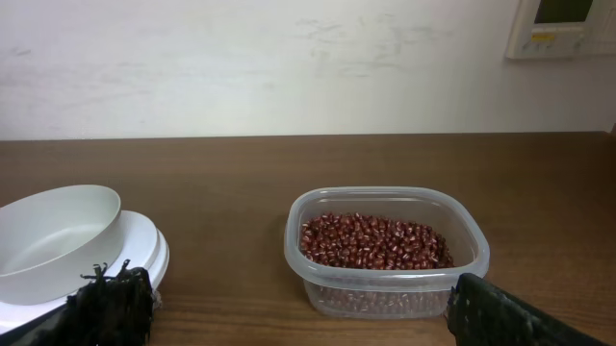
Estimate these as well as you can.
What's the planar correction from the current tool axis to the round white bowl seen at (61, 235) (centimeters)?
Left 24.6 cm, then down 11.6 cm
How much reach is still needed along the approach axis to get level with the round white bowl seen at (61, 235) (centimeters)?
18.2 cm
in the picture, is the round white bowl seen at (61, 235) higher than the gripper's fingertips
Yes
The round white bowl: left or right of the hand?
Left
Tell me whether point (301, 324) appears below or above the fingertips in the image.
Below
